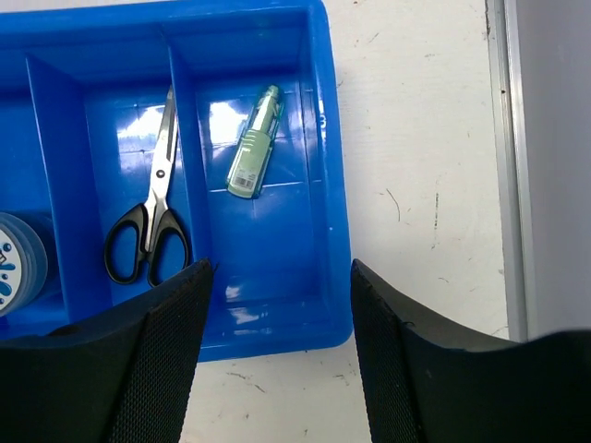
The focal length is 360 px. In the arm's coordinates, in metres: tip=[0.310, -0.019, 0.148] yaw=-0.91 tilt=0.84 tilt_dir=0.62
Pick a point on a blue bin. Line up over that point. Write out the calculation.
Blue bin: at (294, 221)
Where the gripper would land: (279, 239)
Error right in the picture: about 0.011 m
Error up in the picture: about 0.014 m
Picture right, in the arm's axes = (cos(yaw), sin(yaw)) = (cos(-0.91), sin(-0.91)) = (0.614, -0.790)
Picture up, in the arm's axes = (-sin(yaw), cos(yaw)) = (0.790, 0.614)
Move = error right * picture right + error up * picture up = 0.011 * (0.614, -0.790) + 0.014 * (0.790, 0.614) = (0.018, 0.000) m
Target = tip + move = (0.310, -0.019) + (0.018, 0.000) = (0.328, -0.019) m
Length of the move = sqrt(0.018^2 + 0.000^2) = 0.018 m
Already lined up (within 0.02 m)? 0.018 < 0.02, so yes
